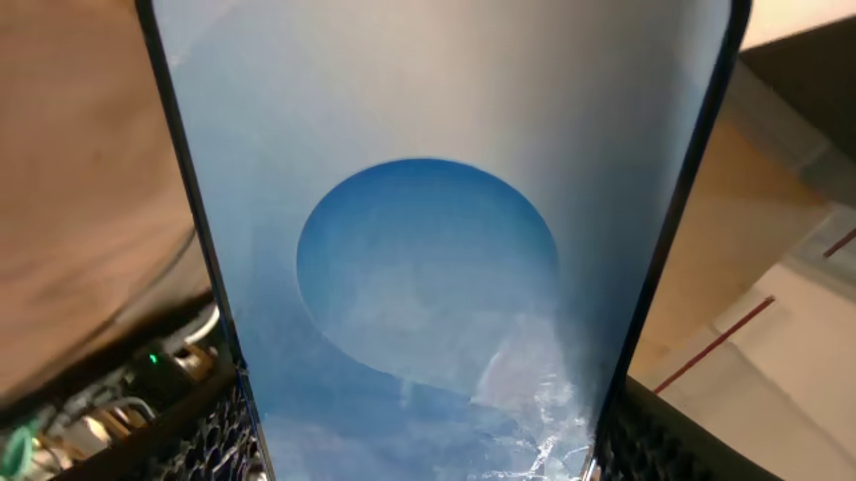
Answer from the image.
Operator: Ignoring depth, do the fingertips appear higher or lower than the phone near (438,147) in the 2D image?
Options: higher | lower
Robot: lower
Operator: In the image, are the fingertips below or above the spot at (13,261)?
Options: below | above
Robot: below
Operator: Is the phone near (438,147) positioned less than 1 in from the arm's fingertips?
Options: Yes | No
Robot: No
